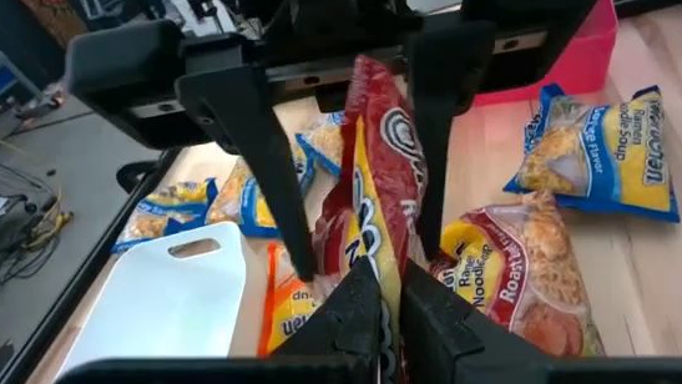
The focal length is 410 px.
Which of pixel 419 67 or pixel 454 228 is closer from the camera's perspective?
pixel 419 67

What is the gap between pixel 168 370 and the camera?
0.035 metres

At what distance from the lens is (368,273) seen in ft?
0.301

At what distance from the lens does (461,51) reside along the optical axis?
13.7 centimetres

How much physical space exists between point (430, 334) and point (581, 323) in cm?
23.1

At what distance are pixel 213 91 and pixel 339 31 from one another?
51 millimetres

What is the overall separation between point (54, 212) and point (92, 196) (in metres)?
0.306

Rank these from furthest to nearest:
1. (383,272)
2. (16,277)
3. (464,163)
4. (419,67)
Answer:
1. (16,277)
2. (464,163)
3. (419,67)
4. (383,272)

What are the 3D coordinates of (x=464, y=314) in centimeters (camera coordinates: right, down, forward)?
(2.2, 2.2, 7.0)

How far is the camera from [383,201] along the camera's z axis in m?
0.098

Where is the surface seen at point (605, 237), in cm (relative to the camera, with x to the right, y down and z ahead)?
(20.3, 3.5, 30.3)

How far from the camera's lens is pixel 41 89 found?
15.391 feet

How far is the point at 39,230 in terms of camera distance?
2.678 metres

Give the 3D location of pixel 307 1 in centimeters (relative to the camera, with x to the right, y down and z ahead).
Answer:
(-1.2, -6.8, 14.5)

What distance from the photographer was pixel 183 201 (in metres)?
0.520

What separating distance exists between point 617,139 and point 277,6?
0.293 m

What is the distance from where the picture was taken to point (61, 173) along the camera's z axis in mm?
3218

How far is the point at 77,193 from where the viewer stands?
2.853 m

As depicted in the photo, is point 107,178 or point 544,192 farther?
point 107,178

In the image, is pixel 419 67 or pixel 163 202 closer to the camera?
pixel 419 67

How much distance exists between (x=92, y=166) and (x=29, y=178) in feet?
1.915

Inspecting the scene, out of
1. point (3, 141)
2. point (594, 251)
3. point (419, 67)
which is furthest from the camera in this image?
point (3, 141)

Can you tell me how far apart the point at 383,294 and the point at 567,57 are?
400mm
